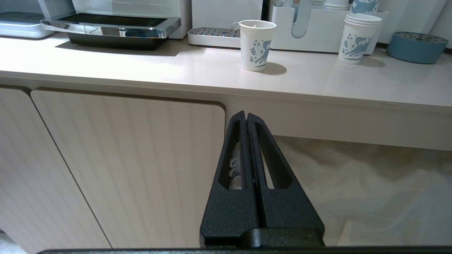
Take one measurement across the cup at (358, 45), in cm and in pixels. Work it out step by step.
Real size ≈ 11.1 cm
Endpoints: (355, 63), (364, 14)
Size in pixels = √((364 - 355)² + (63 - 14)²) = 50 px
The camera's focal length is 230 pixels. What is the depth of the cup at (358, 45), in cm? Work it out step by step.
Distance from the camera = focal length × real size / size in pixels = 230 × 11.1 / 50 = 51.1 cm
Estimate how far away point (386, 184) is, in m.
0.667
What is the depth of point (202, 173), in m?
0.552
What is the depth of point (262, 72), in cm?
48.4
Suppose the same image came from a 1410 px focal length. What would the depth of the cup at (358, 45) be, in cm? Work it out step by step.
Distance from the camera = focal length × real size / size in pixels = 1410 × 11.1 / 50 = 313.0 cm
